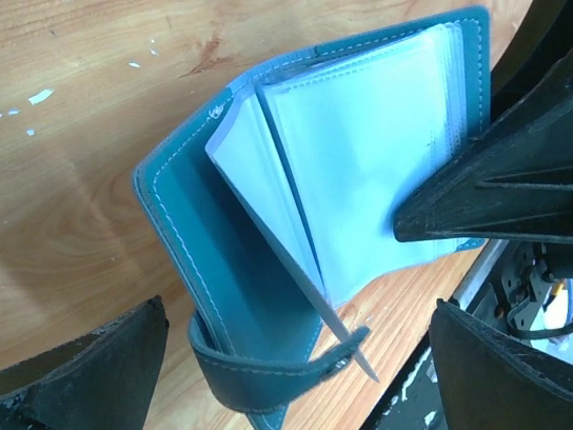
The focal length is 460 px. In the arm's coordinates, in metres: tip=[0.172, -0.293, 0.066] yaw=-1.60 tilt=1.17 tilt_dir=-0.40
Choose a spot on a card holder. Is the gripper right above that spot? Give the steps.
Card holder: pixel (256, 324)
Spot straight below the gripper: (283, 311)
Offset right in the picture: about -0.015 m
Offset up in the picture: about -0.004 m
Picture right, in the arm's axes = (cos(yaw), sin(yaw)) = (cos(-1.60), sin(-1.60)) = (-0.029, -1.000)
Picture up, in the arm's axes = (-sin(yaw), cos(yaw)) = (1.000, -0.029)
Move = offset right * picture right + offset up * picture up = -0.015 * (-0.029, -1.000) + (-0.004) * (1.000, -0.029) = (-0.004, 0.015) m
New position = tip + move = (0.172, -0.293) + (-0.004, 0.015) = (0.168, -0.278) m
Distance to move = sqrt((-0.004)^2 + 0.015^2) = 0.016 m
Lined up (within 0.02 m)? 0.016 < 0.02, so yes
